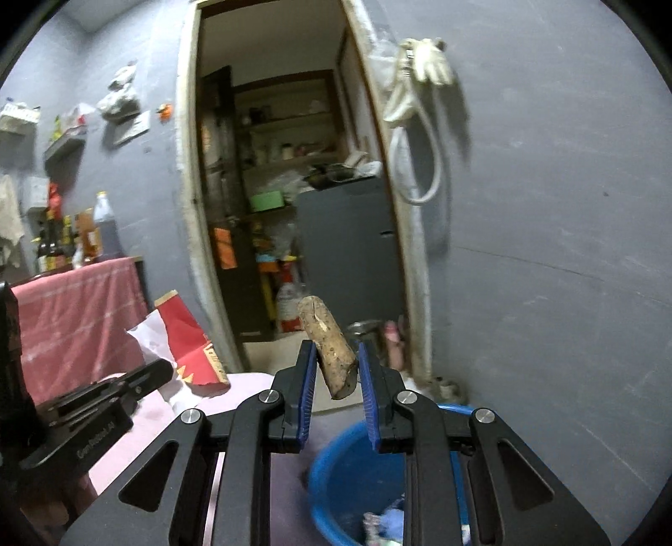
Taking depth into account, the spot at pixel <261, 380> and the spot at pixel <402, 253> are 67.5 cm apart.
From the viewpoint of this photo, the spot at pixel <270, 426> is 6.9 cm away.
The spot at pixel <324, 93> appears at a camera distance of 180.6 cm.
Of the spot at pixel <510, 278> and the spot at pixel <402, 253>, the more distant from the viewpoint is the spot at pixel <402, 253>.
